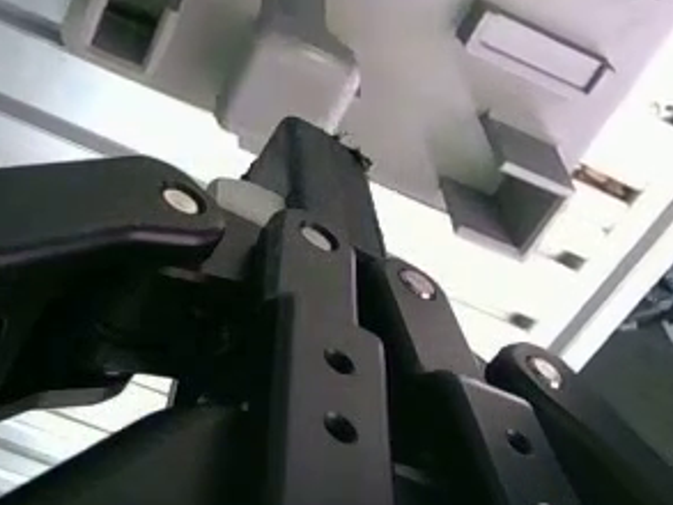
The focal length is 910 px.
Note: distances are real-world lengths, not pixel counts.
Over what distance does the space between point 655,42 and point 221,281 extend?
0.299 meters

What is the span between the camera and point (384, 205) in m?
0.408

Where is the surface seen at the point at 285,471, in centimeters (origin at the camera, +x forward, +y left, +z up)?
(7.6, 0.4, -1.8)

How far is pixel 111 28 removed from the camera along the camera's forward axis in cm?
32.2

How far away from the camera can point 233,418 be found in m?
0.089

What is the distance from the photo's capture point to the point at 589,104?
0.376m

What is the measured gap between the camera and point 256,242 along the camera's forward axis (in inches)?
4.80

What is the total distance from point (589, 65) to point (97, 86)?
0.644ft

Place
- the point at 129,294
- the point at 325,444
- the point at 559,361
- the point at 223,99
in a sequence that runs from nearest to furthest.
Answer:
the point at 325,444
the point at 129,294
the point at 559,361
the point at 223,99

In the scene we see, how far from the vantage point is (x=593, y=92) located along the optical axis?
371 mm

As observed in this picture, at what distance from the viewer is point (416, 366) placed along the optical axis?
11.0cm

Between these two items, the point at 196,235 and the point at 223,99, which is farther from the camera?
the point at 223,99

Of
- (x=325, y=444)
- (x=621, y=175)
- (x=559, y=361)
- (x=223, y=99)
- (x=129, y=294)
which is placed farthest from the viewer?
(x=621, y=175)

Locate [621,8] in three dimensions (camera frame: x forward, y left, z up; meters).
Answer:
(0.354, -0.108, 0.093)

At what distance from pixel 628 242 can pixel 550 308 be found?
1.88 inches

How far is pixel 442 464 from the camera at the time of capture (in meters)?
0.099

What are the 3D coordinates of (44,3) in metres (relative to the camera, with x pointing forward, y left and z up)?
(0.348, 0.116, 0.099)

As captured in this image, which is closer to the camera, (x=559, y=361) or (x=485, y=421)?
(x=485, y=421)

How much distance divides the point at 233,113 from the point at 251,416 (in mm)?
142

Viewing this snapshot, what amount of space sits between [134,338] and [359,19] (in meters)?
0.266

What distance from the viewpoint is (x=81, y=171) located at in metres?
0.106

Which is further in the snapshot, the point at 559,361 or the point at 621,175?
the point at 621,175

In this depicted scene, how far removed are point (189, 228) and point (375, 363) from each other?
28mm
